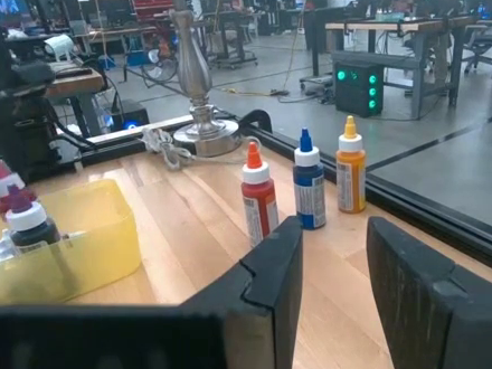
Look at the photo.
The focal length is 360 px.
The span of the blue bottle at (309, 171) along its longest direction is 11.9 cm.
The span of the orange-yellow bottle at (350, 153) along its longest direction is 12.1 cm.
To fit around the orange-yellow bottle at (350, 153), the fingers should spread 3.4 cm.
The real width of the blue bottle at (309, 171) is roughly 3.3 cm.
The distance separating the white cap at (25, 220) and the yellow tray at (72, 266) is roughly 5.7 cm.
Comparing the orange-yellow bottle at (350, 153) and the yellow tray, the more distant object is the orange-yellow bottle.
